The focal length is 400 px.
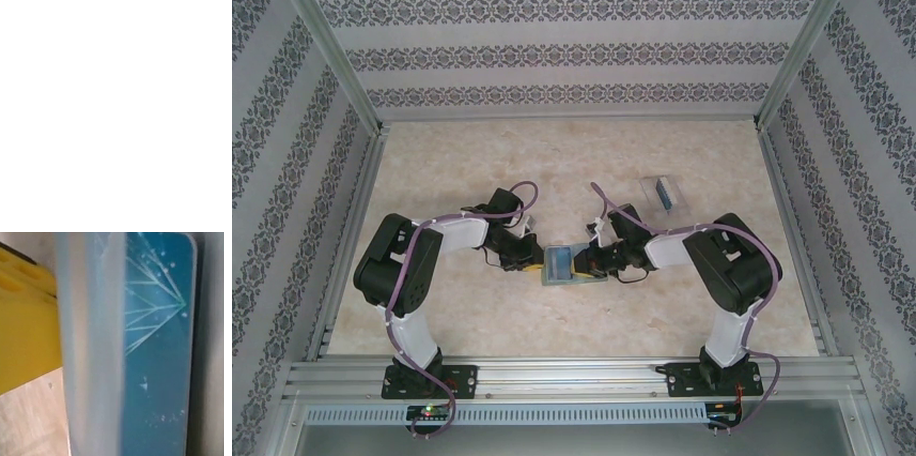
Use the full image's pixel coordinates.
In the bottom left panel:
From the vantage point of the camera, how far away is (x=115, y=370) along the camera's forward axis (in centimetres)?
9.2

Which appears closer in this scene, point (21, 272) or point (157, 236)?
point (157, 236)

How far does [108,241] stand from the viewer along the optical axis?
88 millimetres

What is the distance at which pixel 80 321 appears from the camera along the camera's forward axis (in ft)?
0.355

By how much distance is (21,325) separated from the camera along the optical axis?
12.4 centimetres

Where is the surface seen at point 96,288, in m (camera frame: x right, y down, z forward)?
(-0.003, -0.013, 0.095)

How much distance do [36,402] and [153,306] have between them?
0.156m

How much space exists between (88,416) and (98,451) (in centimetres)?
1.0

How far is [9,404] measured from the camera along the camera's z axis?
0.287m

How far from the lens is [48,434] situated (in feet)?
0.707

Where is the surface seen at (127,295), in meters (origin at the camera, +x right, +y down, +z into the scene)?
(0.003, -0.010, 0.084)

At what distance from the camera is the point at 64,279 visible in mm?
112

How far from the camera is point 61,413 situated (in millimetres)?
190

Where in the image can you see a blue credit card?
(153, 364)

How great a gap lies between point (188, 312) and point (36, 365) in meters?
0.067

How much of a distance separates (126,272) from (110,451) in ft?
0.143

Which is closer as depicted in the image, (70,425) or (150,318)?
(150,318)

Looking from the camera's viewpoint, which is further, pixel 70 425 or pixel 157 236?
pixel 70 425
